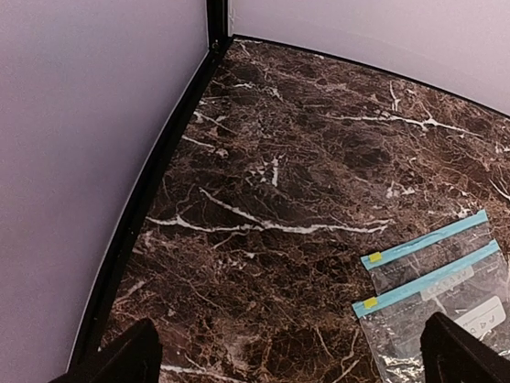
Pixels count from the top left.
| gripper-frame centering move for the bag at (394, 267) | right 12.1 cm, then down 14.7 cm |
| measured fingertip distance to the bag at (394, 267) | 27.5 cm |
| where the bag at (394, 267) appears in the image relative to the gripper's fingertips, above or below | above |
